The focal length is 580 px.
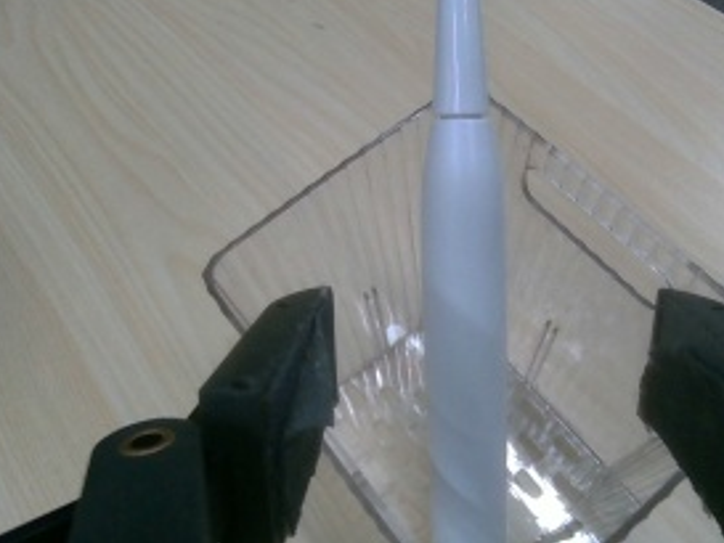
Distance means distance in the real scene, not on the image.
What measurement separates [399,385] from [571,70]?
0.703ft

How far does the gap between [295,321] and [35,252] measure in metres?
0.25

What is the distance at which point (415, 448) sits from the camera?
0.22 meters

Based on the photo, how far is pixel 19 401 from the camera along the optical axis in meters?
0.26

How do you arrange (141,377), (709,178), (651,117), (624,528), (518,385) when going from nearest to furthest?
(624,528)
(518,385)
(141,377)
(709,178)
(651,117)

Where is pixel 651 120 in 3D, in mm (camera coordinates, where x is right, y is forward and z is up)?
(157, 298, 83)

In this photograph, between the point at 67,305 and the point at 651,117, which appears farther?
the point at 651,117

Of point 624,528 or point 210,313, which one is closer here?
point 624,528

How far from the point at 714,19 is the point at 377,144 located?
0.31 m

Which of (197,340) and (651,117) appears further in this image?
(651,117)

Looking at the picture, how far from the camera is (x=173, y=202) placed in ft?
0.99

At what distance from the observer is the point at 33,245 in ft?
0.97

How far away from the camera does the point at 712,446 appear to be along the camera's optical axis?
0.248 feet

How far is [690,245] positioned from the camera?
0.26 m

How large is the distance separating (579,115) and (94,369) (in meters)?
0.27

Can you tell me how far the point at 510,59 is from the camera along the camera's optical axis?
333mm

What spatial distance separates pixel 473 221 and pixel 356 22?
0.26 m

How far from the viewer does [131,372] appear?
0.839 feet

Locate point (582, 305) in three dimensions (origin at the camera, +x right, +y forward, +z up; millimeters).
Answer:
(67, 168, -10)

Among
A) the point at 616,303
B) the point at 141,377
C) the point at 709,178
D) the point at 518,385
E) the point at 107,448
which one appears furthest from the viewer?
the point at 709,178

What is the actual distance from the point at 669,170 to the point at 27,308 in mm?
313

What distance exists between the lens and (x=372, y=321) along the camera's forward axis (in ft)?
0.71

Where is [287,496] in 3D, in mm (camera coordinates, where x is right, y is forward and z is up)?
(-9, 74, -29)
